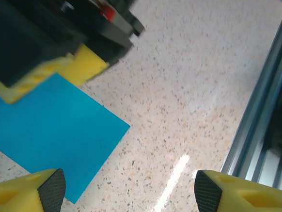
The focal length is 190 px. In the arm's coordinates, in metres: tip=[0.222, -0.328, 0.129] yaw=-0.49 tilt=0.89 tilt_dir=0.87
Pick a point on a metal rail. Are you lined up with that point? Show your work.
Metal rail: at (258, 115)
Where the gripper would land if it went straight down: (101, 183)
Error right in the image ~ 0.227 m
Error up in the image ~ 0.097 m
Image right, in the arm's axes = (cos(yaw), sin(yaw)) = (cos(-0.49), sin(-0.49)) = (0.882, -0.471)
Image up, in the arm's axes = (-sin(yaw), cos(yaw)) = (0.471, 0.882)
Move = error right * image right + error up * image up = 0.227 * (0.882, -0.471) + 0.097 * (0.471, 0.882) = (0.246, -0.021) m
Goal = tip + move = (0.222, -0.328) + (0.246, -0.021) = (0.468, -0.349) m
Length of the move = sqrt(0.246**2 + (-0.021)**2) = 0.247 m
Lined up (within 0.02 m)? 0.247 >= 0.02, so no
